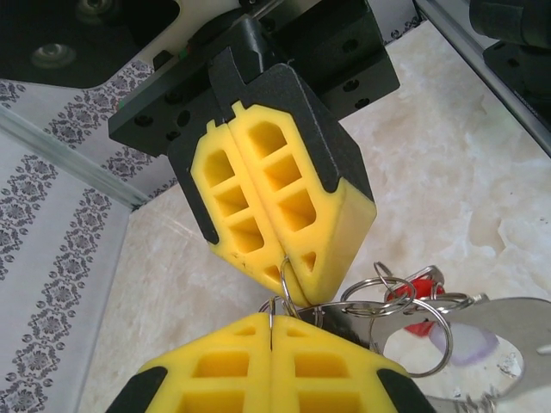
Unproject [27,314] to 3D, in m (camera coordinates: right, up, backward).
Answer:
(-0.417, -0.181, -0.577)

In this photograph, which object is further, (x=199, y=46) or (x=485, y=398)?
(x=485, y=398)

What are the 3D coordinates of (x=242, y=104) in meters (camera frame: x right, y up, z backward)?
(-0.008, 0.031, -0.102)

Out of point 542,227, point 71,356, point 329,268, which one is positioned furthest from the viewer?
point 71,356

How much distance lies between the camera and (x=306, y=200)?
10.1 centimetres

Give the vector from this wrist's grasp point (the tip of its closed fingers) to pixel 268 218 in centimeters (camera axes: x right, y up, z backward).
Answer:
(-0.1, 3.1, -0.9)

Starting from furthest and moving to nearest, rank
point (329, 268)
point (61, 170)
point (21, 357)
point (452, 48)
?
1. point (61, 170)
2. point (21, 357)
3. point (452, 48)
4. point (329, 268)

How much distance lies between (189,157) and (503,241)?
0.946 ft

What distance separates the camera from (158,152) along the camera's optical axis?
14.3 centimetres

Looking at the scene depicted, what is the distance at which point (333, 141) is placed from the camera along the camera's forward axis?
10.0 cm

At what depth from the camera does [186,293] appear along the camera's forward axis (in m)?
0.518

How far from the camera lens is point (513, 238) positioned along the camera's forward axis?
0.924ft

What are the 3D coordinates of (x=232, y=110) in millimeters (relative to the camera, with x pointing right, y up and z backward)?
(-11, 30, -103)

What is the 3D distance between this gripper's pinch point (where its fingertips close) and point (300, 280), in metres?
0.017

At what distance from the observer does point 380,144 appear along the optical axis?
42.9 centimetres

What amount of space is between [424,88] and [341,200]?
1.345 feet

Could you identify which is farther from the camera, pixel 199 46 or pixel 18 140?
pixel 18 140

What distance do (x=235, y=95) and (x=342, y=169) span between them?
39 mm

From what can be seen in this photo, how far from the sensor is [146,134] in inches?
5.18

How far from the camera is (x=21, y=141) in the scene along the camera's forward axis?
691 millimetres

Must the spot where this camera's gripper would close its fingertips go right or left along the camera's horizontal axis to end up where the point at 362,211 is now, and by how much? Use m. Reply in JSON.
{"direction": "right", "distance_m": 0.028}

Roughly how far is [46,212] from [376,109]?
652mm

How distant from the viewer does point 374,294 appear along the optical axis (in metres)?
0.332

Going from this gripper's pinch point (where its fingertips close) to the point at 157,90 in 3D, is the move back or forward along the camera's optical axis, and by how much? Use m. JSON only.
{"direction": "forward", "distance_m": 0.023}

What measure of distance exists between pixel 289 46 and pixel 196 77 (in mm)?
35

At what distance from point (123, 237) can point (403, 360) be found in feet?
2.185

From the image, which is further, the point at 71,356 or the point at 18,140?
the point at 18,140
